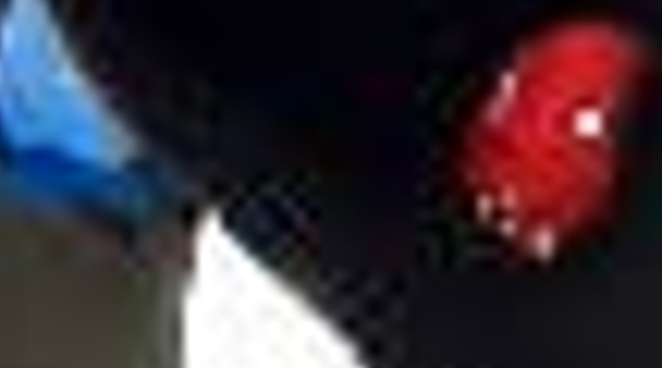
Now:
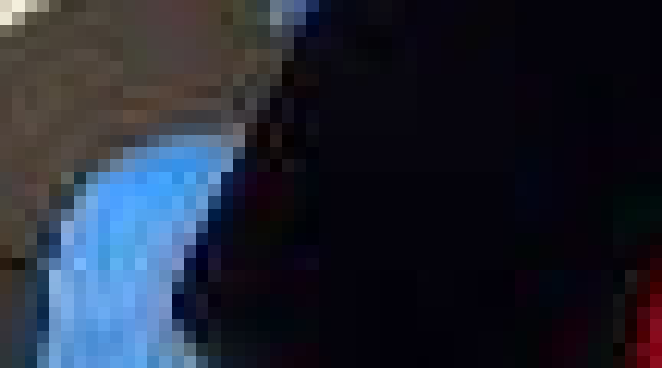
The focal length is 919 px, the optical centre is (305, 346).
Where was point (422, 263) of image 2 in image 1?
out of view
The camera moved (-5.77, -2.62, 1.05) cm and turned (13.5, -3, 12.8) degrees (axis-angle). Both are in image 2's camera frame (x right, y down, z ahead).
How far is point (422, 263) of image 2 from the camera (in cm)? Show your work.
Same point in image 1: out of view, so can't triangulate
Depth by eye: about 37.9 cm
